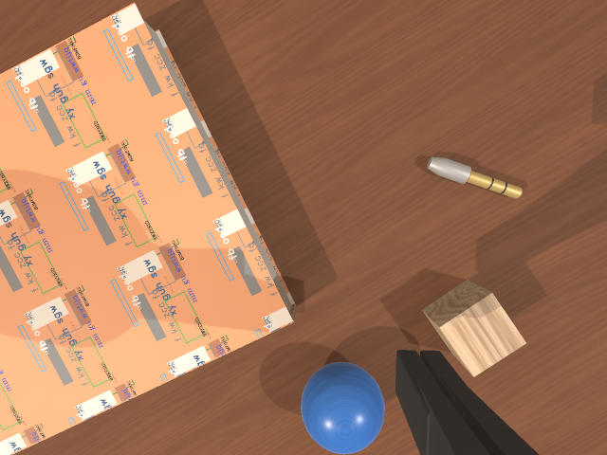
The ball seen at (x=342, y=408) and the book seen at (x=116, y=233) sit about 5.3 inches from each other.
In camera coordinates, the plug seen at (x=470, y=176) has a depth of 8.0 inches.
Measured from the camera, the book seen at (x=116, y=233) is 7.4 inches away.
